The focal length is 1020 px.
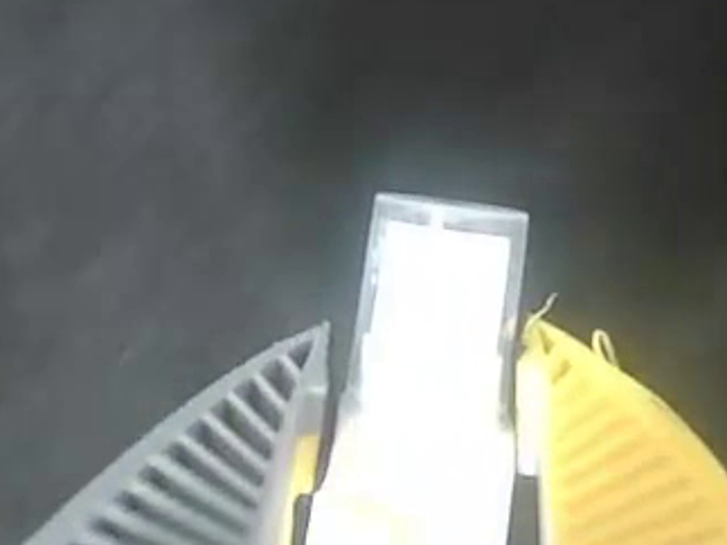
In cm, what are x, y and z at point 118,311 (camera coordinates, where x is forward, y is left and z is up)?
(13.4, 3.1, -0.5)

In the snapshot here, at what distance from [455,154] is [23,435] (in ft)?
0.232

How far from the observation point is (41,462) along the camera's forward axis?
149 mm

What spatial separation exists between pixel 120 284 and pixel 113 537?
43 millimetres

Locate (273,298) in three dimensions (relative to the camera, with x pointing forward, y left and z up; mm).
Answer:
(132, 11, -3)

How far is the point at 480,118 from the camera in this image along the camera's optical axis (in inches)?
4.77

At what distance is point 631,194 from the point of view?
0.414 ft

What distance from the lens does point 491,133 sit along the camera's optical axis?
12.2 cm

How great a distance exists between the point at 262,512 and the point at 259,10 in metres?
0.053

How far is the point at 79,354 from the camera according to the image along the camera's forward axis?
5.44 inches

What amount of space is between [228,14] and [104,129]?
20 millimetres

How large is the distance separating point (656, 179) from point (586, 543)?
50mm

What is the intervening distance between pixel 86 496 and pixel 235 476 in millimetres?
14

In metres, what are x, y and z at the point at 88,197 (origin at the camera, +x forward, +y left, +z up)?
(0.126, 0.032, 0.009)

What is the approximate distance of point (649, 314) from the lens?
13.5 cm

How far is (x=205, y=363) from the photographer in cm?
13.8

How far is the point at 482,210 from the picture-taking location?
0.392 feet

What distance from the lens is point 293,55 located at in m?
0.116
